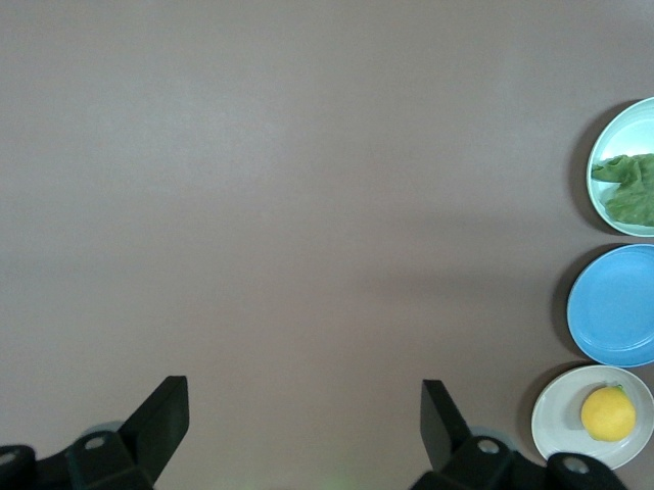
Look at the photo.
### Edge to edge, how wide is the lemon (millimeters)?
78 mm

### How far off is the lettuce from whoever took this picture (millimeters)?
566 mm

